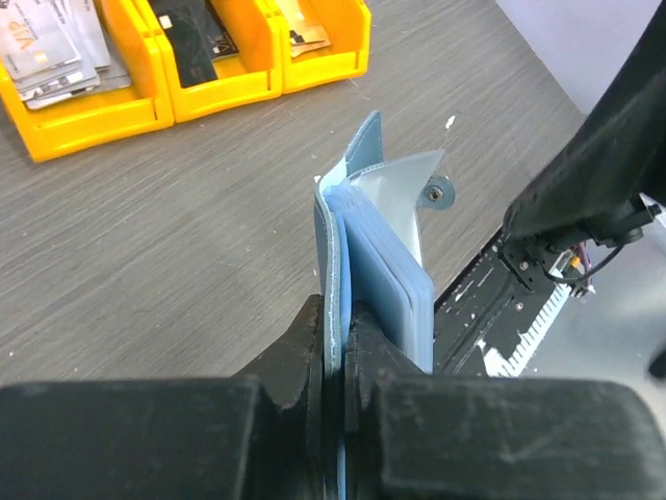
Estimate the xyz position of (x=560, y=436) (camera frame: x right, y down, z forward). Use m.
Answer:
(0.016, 0.013, 0.031)

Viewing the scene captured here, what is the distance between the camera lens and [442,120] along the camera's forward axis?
61.0cm

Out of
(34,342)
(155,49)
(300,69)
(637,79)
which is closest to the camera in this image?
(637,79)

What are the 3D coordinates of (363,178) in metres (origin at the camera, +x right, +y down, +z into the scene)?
(0.011, -0.026, 0.161)

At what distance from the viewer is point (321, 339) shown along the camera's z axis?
4.11 inches

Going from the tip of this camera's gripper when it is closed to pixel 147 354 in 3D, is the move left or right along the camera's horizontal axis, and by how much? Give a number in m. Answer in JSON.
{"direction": "left", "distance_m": 0.154}

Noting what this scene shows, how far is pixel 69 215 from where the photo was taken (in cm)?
38.1

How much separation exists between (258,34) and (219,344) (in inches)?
11.95

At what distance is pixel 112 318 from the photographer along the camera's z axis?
1.220 feet

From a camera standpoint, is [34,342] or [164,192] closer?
[34,342]

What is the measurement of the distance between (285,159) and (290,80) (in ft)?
0.268

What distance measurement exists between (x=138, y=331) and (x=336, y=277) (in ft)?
1.036

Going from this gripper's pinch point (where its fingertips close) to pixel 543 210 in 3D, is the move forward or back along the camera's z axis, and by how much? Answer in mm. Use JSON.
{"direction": "forward", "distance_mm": 23}

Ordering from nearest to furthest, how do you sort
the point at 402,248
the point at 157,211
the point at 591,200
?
1. the point at 402,248
2. the point at 591,200
3. the point at 157,211

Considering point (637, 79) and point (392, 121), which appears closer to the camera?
point (637, 79)

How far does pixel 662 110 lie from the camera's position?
163 millimetres

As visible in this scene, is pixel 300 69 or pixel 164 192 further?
pixel 300 69

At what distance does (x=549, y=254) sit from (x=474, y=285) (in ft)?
0.457

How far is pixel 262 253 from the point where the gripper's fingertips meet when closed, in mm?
302

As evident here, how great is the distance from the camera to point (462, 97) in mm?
640

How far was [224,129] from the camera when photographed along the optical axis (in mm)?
466

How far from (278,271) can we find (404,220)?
0.929 ft

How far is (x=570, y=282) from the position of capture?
605 mm

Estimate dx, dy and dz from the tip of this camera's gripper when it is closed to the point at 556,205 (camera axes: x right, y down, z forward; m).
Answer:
(0.087, -0.036, 0.025)

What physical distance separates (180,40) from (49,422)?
18.80 inches

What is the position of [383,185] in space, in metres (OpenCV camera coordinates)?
(0.019, -0.024, 0.166)

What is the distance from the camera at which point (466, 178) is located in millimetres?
595
